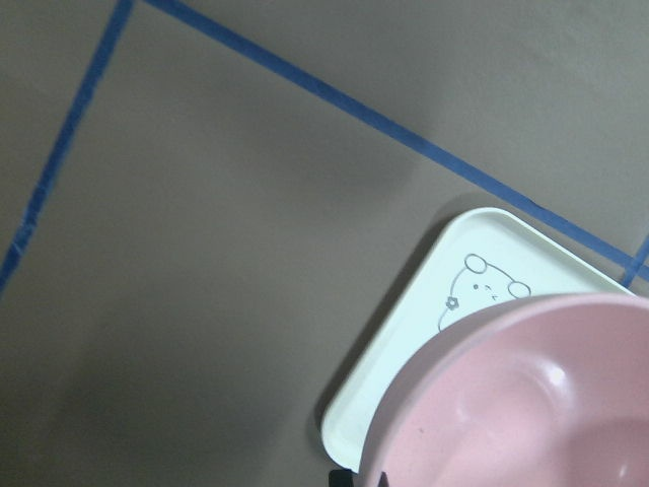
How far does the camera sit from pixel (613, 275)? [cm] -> 36.0 cm
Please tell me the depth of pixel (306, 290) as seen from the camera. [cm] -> 33.5 cm
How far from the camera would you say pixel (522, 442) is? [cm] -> 19.7 cm
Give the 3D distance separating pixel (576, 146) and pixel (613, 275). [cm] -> 10.5 cm
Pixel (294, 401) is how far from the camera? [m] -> 0.351 m
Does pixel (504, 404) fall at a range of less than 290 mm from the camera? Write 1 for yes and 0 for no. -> 1
